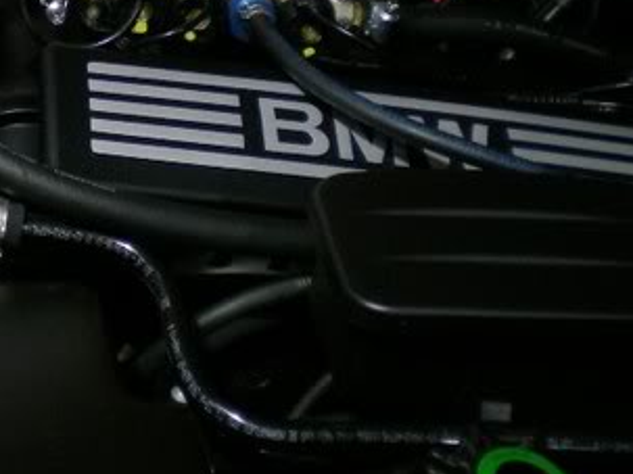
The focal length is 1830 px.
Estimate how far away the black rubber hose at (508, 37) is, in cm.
102.8
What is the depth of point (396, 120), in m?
0.877
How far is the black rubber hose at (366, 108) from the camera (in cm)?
90.2
